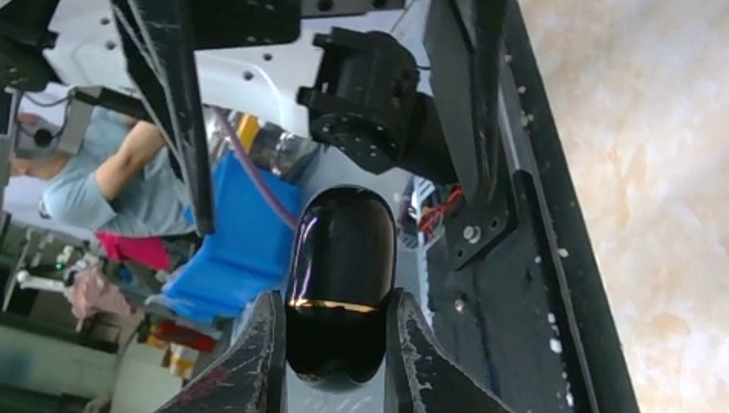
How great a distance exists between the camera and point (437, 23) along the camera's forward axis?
0.207m

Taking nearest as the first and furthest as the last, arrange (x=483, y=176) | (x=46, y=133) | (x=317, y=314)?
(x=317, y=314)
(x=483, y=176)
(x=46, y=133)

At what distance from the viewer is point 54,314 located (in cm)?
461.4

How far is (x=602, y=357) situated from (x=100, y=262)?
130.30 inches

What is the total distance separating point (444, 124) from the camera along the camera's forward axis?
212 millimetres

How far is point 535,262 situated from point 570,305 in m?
0.044

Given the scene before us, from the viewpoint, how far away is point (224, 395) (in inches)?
3.44

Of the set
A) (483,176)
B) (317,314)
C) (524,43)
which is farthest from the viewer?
(524,43)

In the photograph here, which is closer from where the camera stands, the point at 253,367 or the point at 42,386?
the point at 253,367

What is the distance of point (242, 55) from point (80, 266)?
3243 mm

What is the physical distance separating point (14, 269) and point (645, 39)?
3994 mm

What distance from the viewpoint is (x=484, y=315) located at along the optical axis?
46.1 cm

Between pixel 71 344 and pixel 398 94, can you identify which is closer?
pixel 398 94

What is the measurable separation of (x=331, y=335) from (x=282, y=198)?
31.00 inches

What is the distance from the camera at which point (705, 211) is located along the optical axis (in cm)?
33.5

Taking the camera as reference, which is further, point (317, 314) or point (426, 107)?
point (426, 107)

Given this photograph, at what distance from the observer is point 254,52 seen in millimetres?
463

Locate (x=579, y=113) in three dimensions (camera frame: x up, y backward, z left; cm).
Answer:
(6.3, -45.1, -14.6)

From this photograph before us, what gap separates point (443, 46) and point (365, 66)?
275 mm

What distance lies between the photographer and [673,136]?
37.1cm

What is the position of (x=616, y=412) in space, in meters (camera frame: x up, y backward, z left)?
(-0.108, -0.344, -0.132)

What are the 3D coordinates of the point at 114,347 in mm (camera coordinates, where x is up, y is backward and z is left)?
(-1034, -4807, 1830)

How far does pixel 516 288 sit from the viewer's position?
0.443 m
